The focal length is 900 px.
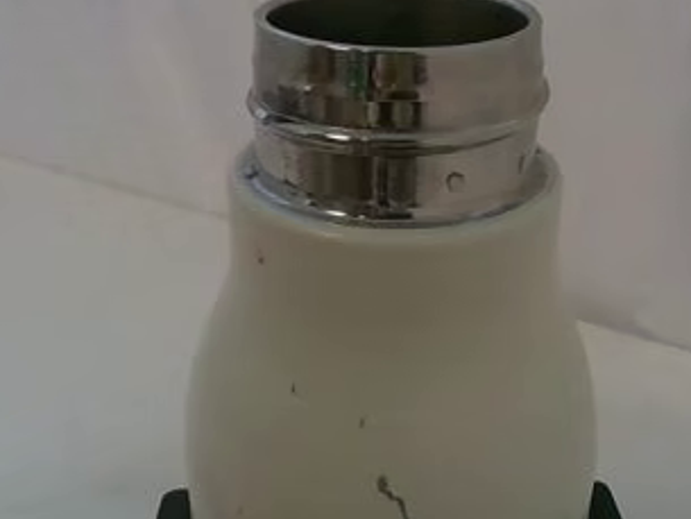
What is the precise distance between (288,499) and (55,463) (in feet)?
0.93

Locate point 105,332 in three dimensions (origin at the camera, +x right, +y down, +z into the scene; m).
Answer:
(-0.126, 0.038, 0.470)

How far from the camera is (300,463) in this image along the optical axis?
0.12 metres

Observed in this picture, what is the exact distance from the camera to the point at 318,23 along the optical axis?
13.7 centimetres

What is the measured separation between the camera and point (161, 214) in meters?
0.59

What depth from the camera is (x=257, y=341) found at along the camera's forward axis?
0.12m

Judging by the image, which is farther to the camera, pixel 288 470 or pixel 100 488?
pixel 100 488

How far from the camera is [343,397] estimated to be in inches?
4.76

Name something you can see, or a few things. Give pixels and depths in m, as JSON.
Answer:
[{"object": "thermos", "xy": [386, 415], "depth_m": 0.121}]

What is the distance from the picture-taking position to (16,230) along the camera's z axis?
0.58 metres

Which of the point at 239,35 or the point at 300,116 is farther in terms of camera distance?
the point at 239,35

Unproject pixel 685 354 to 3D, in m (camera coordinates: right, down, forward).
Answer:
(0.165, 0.046, 0.432)

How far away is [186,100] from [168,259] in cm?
9.8

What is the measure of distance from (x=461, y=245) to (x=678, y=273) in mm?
337

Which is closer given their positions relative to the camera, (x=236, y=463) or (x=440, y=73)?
(x=440, y=73)

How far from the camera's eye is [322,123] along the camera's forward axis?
4.39 inches

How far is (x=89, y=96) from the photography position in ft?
1.94

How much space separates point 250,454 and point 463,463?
0.100 feet
